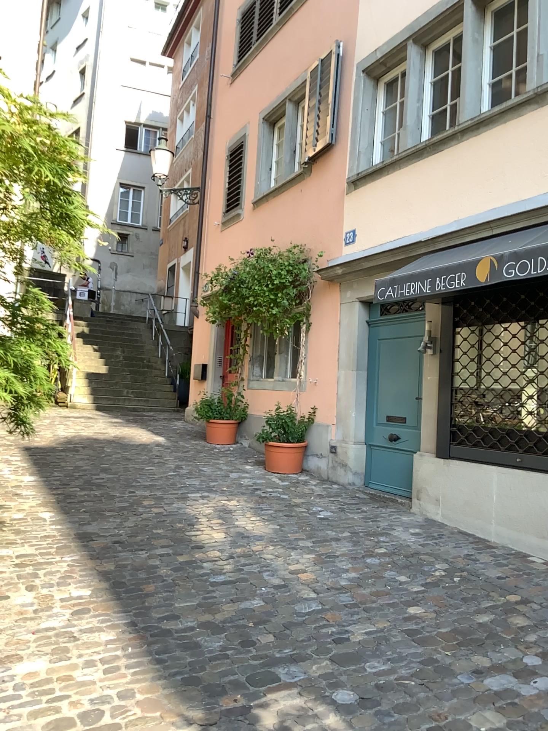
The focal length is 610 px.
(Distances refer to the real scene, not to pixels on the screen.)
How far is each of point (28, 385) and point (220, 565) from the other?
1.88 meters

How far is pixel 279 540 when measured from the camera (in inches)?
174

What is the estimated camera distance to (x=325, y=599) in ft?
11.2

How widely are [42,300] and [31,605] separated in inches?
70.6

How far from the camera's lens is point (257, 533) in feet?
14.8

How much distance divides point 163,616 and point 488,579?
81.6 inches

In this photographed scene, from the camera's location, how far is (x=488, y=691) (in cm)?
255

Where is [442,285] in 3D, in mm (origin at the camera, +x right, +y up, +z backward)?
(1242, 578, -4504)

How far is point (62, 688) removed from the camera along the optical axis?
242 cm

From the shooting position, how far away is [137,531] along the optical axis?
4414mm

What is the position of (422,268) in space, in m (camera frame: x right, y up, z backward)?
(1.18, 0.76, -4.87)

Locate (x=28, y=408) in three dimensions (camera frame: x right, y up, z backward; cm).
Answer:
(-105, -19, -257)

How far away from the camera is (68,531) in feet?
14.3

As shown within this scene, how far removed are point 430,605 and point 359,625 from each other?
1.74ft

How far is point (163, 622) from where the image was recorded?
3033 mm

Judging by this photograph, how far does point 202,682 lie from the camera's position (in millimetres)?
2527

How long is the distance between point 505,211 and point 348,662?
3.57 meters
